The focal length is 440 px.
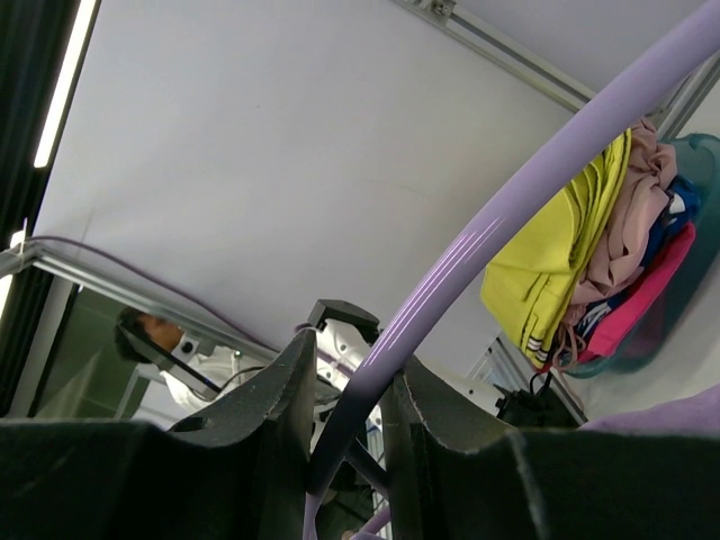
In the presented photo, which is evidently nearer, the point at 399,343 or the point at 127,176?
the point at 399,343

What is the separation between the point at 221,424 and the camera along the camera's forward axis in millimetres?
72

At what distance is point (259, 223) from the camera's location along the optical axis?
837mm

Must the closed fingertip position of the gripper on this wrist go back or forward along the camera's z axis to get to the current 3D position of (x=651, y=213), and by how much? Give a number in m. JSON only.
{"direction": "forward", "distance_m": 0.348}

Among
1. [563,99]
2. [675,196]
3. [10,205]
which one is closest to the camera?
[675,196]

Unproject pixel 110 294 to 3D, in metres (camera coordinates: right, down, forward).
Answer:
(-0.487, 0.040, 0.855)

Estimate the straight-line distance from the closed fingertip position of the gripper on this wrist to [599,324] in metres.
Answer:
0.502

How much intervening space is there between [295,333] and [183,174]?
379mm

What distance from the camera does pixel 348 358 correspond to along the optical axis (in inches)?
18.89

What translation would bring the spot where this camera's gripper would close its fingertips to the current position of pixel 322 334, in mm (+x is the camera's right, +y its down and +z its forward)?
(-39, 50, 358)

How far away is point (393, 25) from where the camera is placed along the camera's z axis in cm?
71.0

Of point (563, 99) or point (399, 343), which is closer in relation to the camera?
point (399, 343)

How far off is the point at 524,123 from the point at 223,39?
533 mm

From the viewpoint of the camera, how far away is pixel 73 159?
776 millimetres

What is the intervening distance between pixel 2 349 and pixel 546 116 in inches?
172.68

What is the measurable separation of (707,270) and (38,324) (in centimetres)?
446.7

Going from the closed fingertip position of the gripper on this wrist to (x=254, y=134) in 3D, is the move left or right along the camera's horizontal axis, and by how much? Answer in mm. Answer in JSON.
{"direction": "left", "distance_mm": 182}

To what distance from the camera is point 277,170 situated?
2.628ft

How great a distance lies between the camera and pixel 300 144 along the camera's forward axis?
785 millimetres

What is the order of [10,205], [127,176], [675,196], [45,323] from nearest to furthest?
[675,196] < [127,176] < [10,205] < [45,323]

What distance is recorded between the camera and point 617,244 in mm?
529

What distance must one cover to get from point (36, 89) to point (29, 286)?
1.683 meters

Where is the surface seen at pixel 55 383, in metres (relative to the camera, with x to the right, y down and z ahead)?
(-2.782, 0.999, 3.986)

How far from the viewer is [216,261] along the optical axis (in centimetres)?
86.3

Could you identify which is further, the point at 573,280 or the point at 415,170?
the point at 415,170

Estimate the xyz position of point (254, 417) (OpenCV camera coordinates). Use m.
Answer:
(-0.018, 0.025, 0.075)

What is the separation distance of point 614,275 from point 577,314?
0.257 feet
